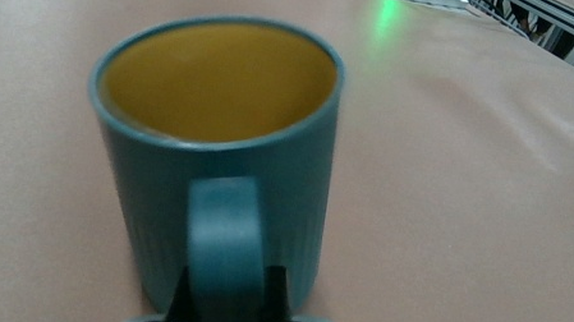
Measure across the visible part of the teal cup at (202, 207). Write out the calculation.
Physical size ~ 7.3 cm
Edge pixels: (126, 229), (330, 173)
Size in the image = sqrt((330 - 126)**2 + (229 - 173)**2) = 212 px
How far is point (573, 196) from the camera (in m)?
0.378
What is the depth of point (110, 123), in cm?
14.6
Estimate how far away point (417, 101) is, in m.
0.463
